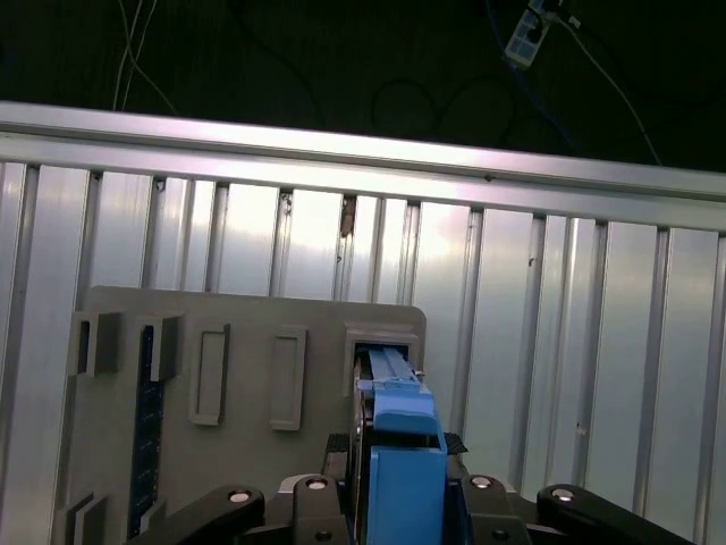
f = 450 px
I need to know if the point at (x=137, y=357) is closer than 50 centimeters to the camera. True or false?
True

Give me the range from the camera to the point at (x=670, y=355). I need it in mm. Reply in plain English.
The z-distance from the camera to the point at (x=670, y=355) is 281 millimeters.

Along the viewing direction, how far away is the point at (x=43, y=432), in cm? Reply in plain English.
The depth of the point at (x=43, y=432) is 27.3 centimeters.

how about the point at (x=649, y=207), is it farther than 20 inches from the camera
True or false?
False

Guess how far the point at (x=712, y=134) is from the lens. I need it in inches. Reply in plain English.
The camera sees the point at (x=712, y=134) at a depth of 44.4 inches.

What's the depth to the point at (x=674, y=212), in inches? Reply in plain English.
From the lens, the point at (x=674, y=212) is about 11.1 inches away.

